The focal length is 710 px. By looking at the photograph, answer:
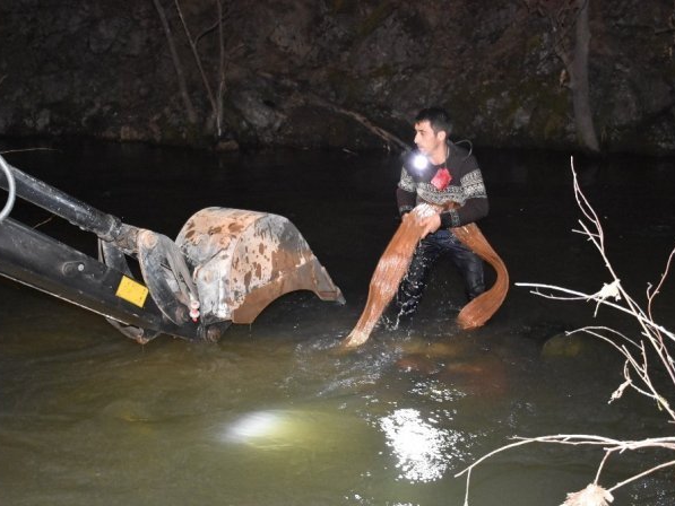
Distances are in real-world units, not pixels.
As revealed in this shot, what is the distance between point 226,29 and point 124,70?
3607 mm

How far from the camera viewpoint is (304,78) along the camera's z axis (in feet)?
67.7

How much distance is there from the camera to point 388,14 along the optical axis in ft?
66.9

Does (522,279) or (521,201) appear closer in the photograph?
(522,279)

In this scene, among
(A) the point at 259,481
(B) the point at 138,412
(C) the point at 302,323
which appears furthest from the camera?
(C) the point at 302,323

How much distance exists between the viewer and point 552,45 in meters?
17.4

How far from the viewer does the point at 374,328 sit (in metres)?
6.48

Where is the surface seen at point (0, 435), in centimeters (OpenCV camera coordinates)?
(-224, 121, 473)

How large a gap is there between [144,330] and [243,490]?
1.63 metres

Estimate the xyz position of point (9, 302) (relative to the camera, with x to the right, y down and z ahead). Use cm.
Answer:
(-335, 50, 727)

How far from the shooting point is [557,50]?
15.4m

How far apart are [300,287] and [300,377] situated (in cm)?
110

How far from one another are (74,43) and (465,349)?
70.8 ft

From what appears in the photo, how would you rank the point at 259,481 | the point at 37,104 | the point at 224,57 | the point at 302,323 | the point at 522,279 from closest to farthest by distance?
the point at 259,481
the point at 302,323
the point at 522,279
the point at 224,57
the point at 37,104

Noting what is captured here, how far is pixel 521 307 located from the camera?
697 cm

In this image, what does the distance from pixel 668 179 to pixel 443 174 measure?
883cm

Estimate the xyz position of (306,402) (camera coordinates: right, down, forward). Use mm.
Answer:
(-221, 1086, 5128)

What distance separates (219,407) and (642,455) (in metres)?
2.85

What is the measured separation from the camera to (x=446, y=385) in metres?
5.41

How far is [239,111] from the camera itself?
19.5 meters

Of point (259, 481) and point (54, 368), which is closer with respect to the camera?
point (259, 481)

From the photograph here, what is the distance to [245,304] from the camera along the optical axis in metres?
5.79

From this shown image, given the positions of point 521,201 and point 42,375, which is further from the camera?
point 521,201
